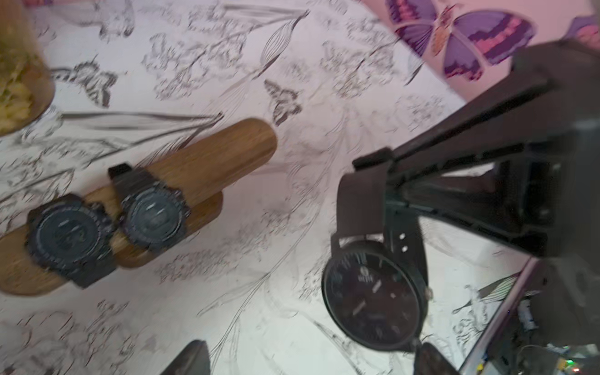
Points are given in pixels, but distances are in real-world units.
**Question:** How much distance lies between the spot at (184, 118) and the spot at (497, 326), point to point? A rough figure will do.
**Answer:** 19 in.

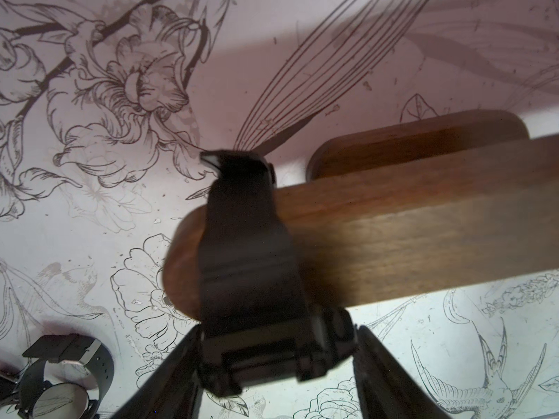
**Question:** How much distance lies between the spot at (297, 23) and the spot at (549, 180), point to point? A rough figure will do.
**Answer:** 5 in.

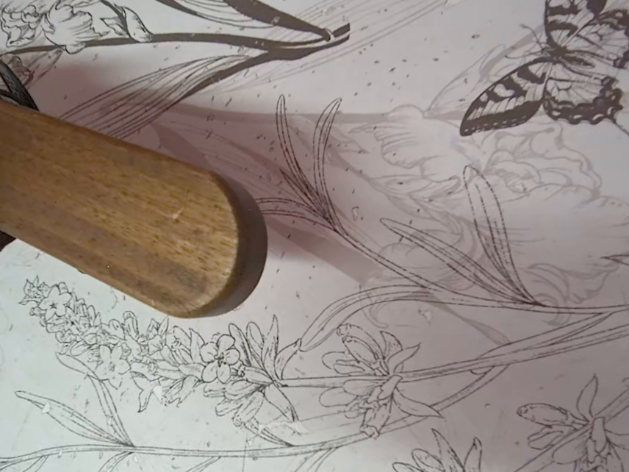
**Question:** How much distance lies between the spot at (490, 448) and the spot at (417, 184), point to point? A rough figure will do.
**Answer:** 4 in.

